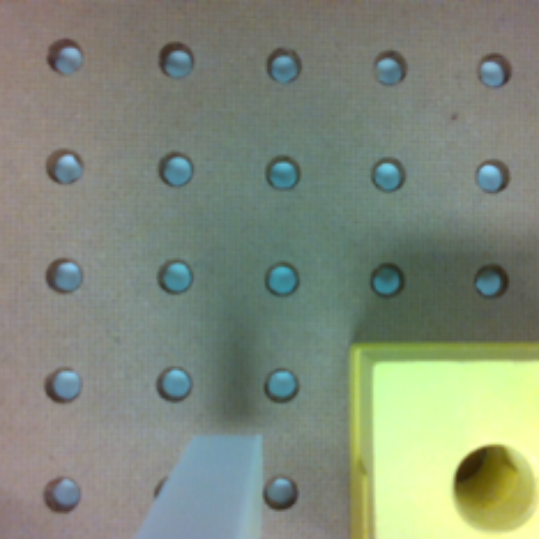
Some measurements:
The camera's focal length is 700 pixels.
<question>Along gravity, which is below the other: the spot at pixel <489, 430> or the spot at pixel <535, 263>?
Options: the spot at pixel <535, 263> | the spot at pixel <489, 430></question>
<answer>the spot at pixel <535, 263></answer>
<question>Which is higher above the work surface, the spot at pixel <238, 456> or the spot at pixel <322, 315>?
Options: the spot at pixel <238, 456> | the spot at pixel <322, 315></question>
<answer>the spot at pixel <238, 456></answer>
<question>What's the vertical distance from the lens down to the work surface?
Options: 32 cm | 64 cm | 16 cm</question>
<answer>16 cm</answer>
